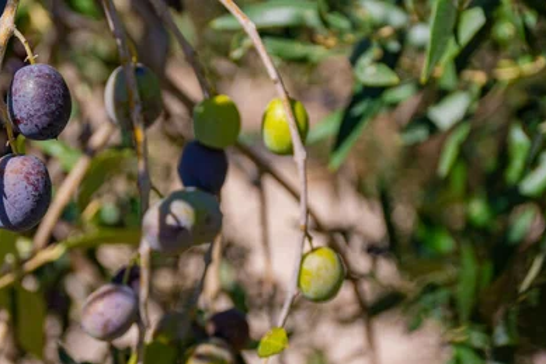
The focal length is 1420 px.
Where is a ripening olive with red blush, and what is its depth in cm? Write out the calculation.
Location: (110, 312)
Edge pixels: (89, 333), (131, 288)
Apparent size = √((131 − 89)² + (333 − 288)²) = 62 px
Real size ≈ 1.8 cm
Depth = focal length × real size ÷ apparent size = 1420 × 1.8 ÷ 62 = 41.2 cm
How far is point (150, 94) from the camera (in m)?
0.43
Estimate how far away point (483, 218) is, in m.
0.61
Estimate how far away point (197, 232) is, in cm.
40.5
